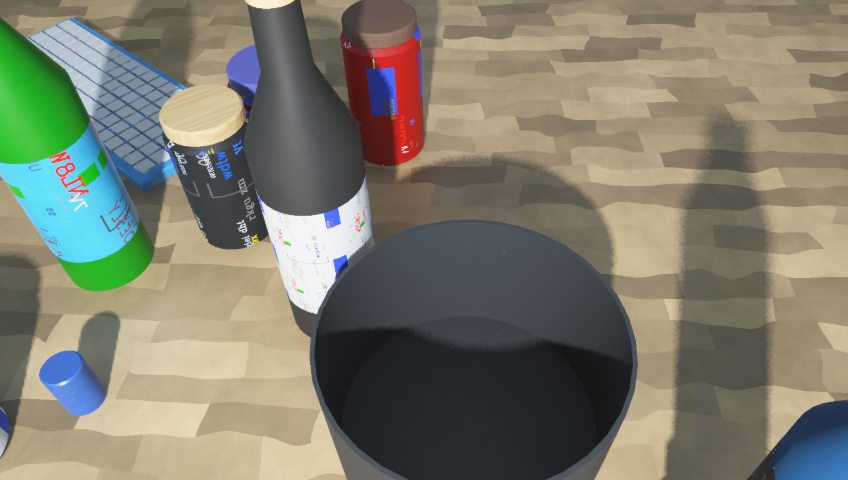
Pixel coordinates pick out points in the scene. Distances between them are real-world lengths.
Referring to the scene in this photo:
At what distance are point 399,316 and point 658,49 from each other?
1.697 ft

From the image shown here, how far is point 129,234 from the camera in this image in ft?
1.875

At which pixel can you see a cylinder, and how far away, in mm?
[73,383], 478 mm

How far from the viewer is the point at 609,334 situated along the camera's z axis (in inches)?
17.43

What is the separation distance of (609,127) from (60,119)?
1.722 ft

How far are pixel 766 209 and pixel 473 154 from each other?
28.9 centimetres

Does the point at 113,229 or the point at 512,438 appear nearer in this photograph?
the point at 512,438

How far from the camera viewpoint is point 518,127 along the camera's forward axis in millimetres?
725

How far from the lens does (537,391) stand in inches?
19.92

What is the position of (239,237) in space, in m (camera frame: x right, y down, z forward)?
(-0.167, -0.002, 0.599)

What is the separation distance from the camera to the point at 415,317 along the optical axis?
1.777ft

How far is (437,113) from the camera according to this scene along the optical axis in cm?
74.6

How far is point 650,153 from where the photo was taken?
691mm

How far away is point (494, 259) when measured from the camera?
1.637 feet

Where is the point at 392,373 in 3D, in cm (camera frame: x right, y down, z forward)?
(-2.5, 10.5, 52.0)

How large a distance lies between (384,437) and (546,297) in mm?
159

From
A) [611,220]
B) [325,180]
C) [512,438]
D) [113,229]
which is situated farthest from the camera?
[611,220]

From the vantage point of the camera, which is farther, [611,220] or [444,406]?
[611,220]
